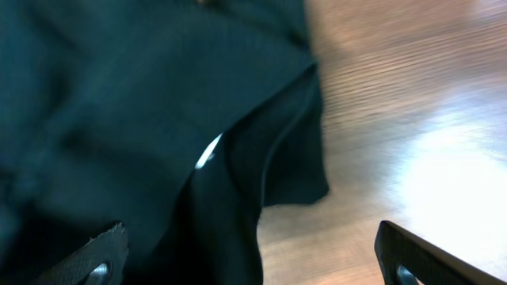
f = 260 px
Q: From fingertips to the black garment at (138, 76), what's the distance? Roughly is fine. Spell it out.
A: One hundred forty-eight millimetres.
